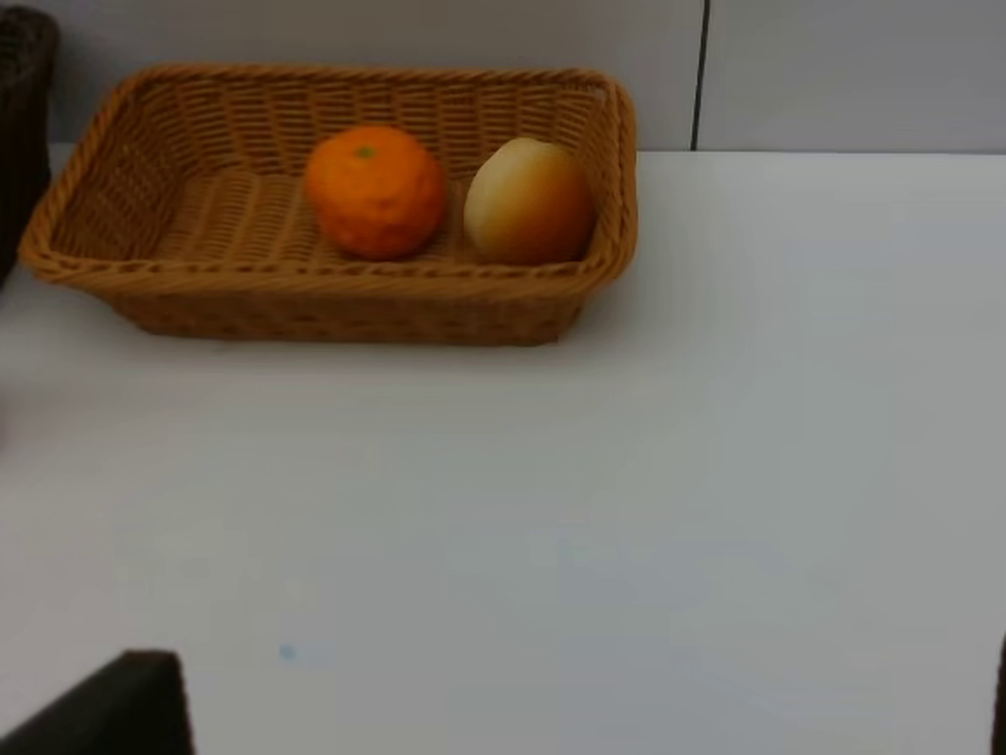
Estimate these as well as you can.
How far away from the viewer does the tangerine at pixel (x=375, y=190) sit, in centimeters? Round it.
Looks like 56 cm.
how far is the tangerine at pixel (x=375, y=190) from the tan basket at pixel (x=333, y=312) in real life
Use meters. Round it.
The distance is about 0.07 m.
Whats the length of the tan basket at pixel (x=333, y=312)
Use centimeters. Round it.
30 cm end to end.
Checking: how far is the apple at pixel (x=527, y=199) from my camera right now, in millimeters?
525 mm, roughly.
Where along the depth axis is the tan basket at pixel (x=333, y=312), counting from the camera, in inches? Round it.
Roughly 21 in from the viewpoint.
